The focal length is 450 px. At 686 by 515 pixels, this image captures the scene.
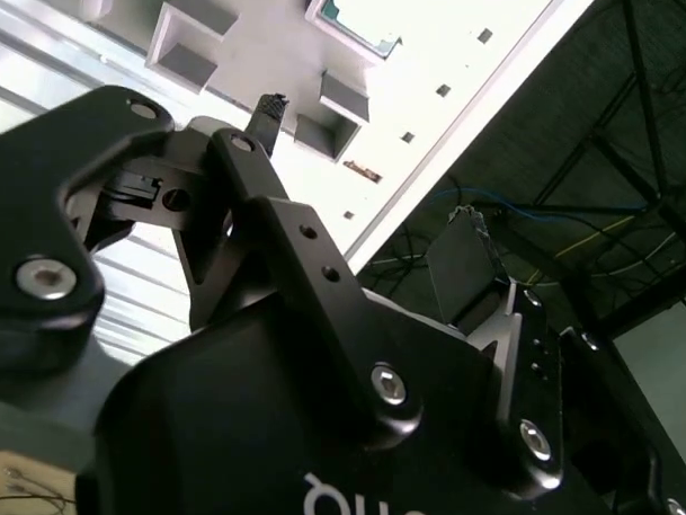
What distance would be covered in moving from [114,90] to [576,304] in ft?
4.713

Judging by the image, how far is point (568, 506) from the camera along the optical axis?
7.9 cm

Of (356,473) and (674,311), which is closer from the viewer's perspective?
(356,473)

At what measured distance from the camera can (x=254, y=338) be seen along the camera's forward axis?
2.91 inches

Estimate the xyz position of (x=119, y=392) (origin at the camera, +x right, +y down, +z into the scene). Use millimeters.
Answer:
(-30, 18, 60)

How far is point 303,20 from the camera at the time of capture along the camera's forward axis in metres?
0.262

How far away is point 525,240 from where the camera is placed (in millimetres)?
1346

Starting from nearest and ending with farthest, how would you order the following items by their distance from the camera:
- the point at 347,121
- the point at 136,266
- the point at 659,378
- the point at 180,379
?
the point at 180,379, the point at 347,121, the point at 136,266, the point at 659,378

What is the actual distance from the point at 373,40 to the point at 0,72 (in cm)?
24.6

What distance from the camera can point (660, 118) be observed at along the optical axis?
3.692ft

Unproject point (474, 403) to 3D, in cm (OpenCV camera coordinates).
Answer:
(2.5, 2.8, 8.6)

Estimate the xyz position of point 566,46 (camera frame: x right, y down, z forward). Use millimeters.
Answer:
(510, -482, 1018)

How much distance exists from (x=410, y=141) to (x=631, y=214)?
89.6 centimetres

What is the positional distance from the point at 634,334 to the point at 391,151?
115.0 cm

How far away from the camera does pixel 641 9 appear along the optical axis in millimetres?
971

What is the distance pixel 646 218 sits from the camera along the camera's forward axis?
131.3 centimetres

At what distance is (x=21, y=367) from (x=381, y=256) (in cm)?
136.7

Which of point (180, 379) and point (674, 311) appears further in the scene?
point (674, 311)

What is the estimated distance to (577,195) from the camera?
124.9cm

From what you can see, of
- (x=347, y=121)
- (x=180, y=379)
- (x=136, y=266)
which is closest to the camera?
(x=180, y=379)

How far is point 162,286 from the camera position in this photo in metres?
0.415

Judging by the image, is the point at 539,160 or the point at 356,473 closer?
the point at 356,473
